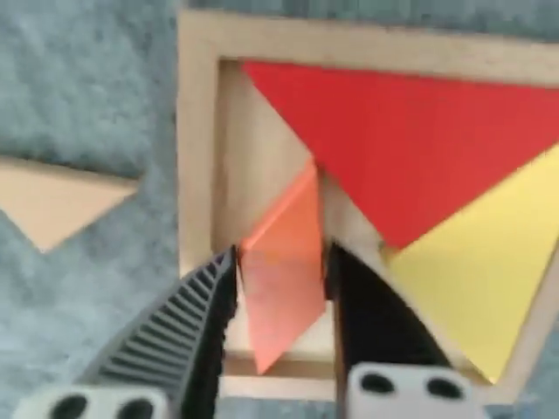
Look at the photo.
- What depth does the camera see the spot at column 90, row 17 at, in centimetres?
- About 10.1 cm.
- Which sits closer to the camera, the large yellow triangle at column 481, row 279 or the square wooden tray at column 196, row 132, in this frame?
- The square wooden tray.
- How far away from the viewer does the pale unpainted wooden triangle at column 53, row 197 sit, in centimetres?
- 11.1 cm, roughly.
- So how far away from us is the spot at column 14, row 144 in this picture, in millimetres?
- That's 113 mm.
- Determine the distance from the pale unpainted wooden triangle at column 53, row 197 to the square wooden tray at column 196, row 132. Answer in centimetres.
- About 4.5 cm, straight-line.
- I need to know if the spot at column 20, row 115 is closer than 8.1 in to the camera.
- Yes.
